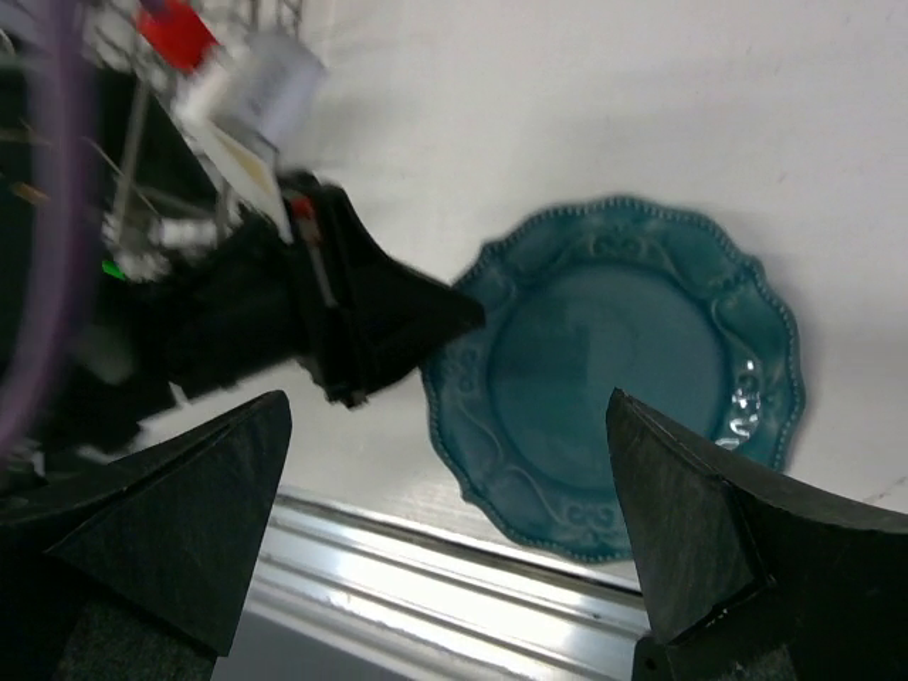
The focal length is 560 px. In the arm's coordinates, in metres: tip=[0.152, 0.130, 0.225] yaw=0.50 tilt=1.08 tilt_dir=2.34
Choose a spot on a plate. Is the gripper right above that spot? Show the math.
Plate: at (626, 369)
Spot straight below the gripper: (618, 414)
Error right in the picture ≈ 0.009 m
Error up in the picture ≈ 0.026 m
Picture right, in the arm's axes = (cos(yaw), sin(yaw)) = (cos(0.50), sin(0.50)) = (0.878, 0.479)
Picture up, in the arm's axes = (-sin(yaw), cos(yaw)) = (-0.479, 0.878)
Move = error right · picture right + error up · picture up = 0.009 · (0.878, 0.479) + 0.026 · (-0.479, 0.878) = (-0.005, 0.027) m
Goal = tip + move = (0.152, 0.130) + (-0.005, 0.027) = (0.147, 0.157) m
Distance to move = √((-0.005)² + 0.027²) = 0.027 m
Lined up (within 0.02 m)? 0.027 ≥ 0.02, so no
